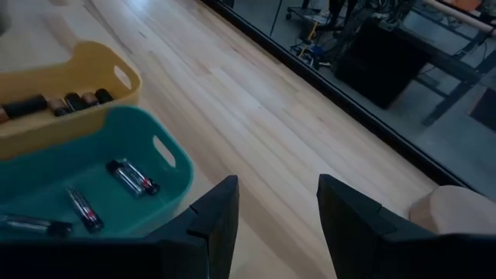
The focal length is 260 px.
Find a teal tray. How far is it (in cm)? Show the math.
Pixel: (36, 174)
Edges: (34, 216), (179, 147)
Apparent size = √((179 - 34)² + (216 - 147)²) = 161 px
True size ≈ 12.0 cm
Distance from the camera = focal length · true size / apparent size = 260 · 12.0 / 161 = 19.4 cm
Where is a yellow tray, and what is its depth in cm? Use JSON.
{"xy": [36, 131], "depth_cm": 17.7}
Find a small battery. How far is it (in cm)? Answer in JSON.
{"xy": [91, 221], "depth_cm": 19.6}
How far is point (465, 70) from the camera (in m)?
2.086
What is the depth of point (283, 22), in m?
2.983
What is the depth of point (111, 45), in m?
0.367
